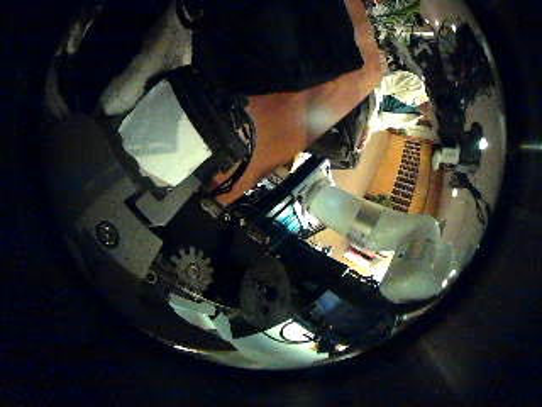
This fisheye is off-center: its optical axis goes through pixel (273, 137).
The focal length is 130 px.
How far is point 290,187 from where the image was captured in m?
0.268

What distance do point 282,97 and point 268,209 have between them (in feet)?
0.699

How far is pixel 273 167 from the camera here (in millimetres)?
150

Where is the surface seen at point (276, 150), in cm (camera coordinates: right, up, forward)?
(0.5, -1.5, 14.9)

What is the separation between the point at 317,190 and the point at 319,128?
6.69 inches

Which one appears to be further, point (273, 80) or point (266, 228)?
point (266, 228)

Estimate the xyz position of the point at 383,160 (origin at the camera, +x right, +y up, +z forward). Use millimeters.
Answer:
(4311, -893, 3939)

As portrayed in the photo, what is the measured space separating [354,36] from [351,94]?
0.176 m

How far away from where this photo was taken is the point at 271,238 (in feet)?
0.814

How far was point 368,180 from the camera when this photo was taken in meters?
3.421

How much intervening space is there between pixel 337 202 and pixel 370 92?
1.065 feet

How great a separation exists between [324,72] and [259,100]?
0.119 m

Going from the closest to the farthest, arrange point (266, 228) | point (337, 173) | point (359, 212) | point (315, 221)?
point (359, 212) → point (266, 228) → point (315, 221) → point (337, 173)

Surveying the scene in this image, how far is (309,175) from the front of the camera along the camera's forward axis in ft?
0.913

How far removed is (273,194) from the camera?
0.875 feet

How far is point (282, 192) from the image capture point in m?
0.263

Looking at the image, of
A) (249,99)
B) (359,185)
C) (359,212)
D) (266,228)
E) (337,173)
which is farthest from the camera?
(359,185)

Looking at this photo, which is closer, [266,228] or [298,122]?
[298,122]

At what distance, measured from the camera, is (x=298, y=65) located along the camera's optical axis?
5.73 inches

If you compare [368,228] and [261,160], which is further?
[368,228]

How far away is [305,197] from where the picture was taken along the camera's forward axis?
27.4 cm

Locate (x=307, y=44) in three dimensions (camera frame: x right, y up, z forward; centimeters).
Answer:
(4.7, 12.7, 14.9)

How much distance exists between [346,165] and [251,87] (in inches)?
43.42
